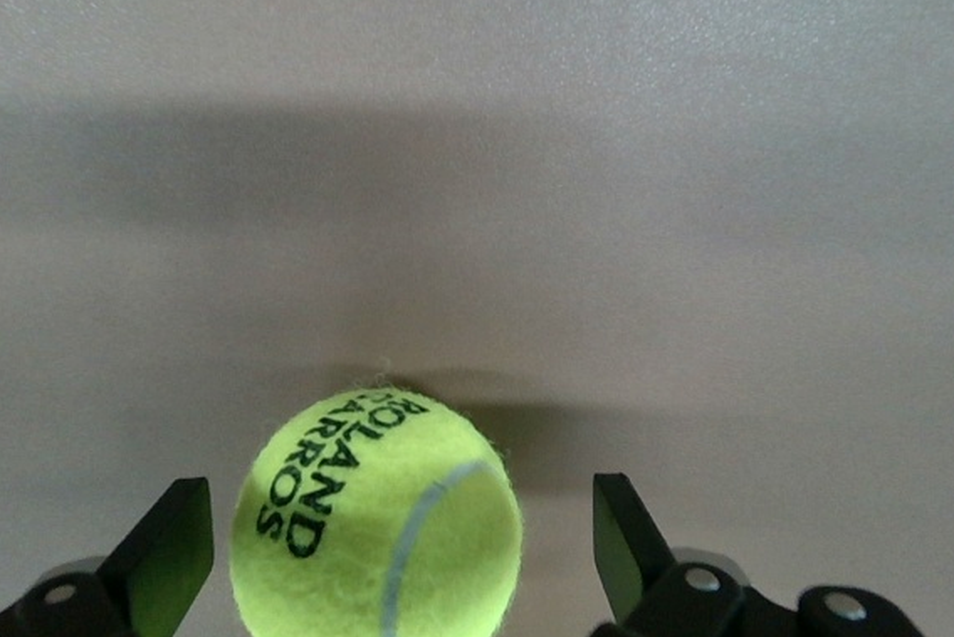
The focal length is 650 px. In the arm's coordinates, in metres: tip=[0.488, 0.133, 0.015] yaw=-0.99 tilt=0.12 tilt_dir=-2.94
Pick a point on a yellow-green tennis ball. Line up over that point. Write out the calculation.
Yellow-green tennis ball: at (378, 538)
Where the gripper would land: (410, 445)
Gap right in the picture ≈ 0.000 m
Gap up in the picture ≈ 0.019 m (measured in the arm's xy plane; from this camera angle, the point appears below the landing spot)
Picture right, in the arm's axes = (cos(yaw), sin(yaw)) = (cos(-0.99), sin(-0.99)) = (0.549, -0.836)
Picture up, in the arm's axes = (-sin(yaw), cos(yaw)) = (0.836, 0.549)
Move = gap right × picture right + gap up × picture up = 0.000 × (0.549, -0.836) + 0.019 × (0.836, 0.549) = (0.016, 0.010) m
New position = tip + move = (0.488, 0.133) + (0.016, 0.010) = (0.504, 0.143) m
Distance to move = √(0.016² + 0.010²) = 0.019 m
Lined up to begin with (within 0.02 m)? 0.019 < 0.02, so yes
